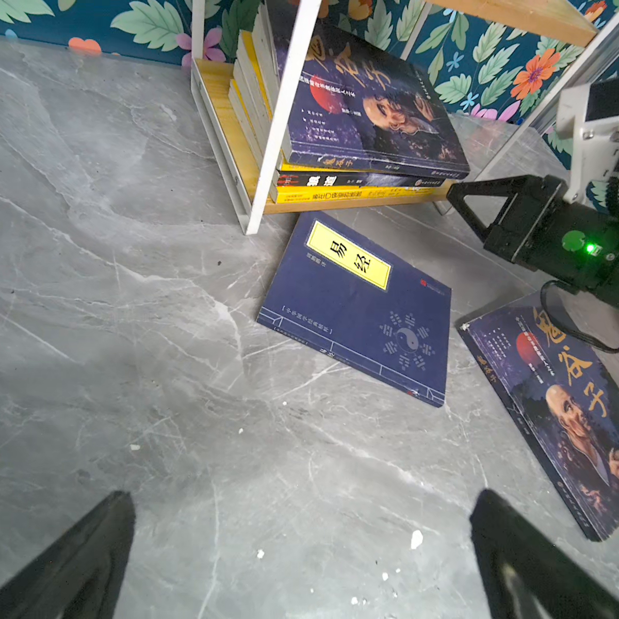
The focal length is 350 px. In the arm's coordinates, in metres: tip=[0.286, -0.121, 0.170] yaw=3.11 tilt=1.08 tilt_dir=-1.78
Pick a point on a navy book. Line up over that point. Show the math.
Navy book: pixel (347, 299)
Going straight down, the gripper lands at: (220, 541)
Gap right in the image ~ 0.093 m
Gap up in the image ~ 0.184 m
Image right, in the arm's axes = (cos(yaw), sin(yaw)) = (cos(3.11), sin(3.11)) = (-1.000, 0.032)
Image up, in the arm's axes = (-sin(yaw), cos(yaw)) = (-0.032, -1.000)
Move = gap right * image right + gap up * image up = 0.093 * (-1.000, 0.032) + 0.184 * (-0.032, -1.000) = (-0.099, -0.181) m
Goal = tip + move = (0.286, -0.121) + (-0.099, -0.181) = (0.187, -0.302) m
Length of the move = sqrt((-0.099)**2 + (-0.181)**2) = 0.206 m
Already lined up (within 0.02 m)? 0.206 >= 0.02, so no
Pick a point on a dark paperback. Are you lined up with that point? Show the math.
Dark paperback: pixel (595, 450)
Going straight down, the gripper lands at: (220, 541)
Gap right in the image ~ 0.359 m
Gap up in the image ~ 0.073 m
Image right, in the arm's axes = (cos(yaw), sin(yaw)) = (cos(3.11), sin(3.11)) = (-1.000, 0.032)
Image up, in the arm's axes = (-sin(yaw), cos(yaw)) = (-0.032, -1.000)
Move = gap right * image right + gap up * image up = 0.359 * (-1.000, 0.032) + 0.073 * (-0.032, -1.000) = (-0.361, -0.062) m
Goal = tip + move = (0.286, -0.121) + (-0.361, -0.062) = (-0.075, -0.183) m
Length of the move = sqrt((-0.361)**2 + (-0.062)**2) = 0.366 m
Lined up (within 0.02 m)? 0.366 >= 0.02, so no
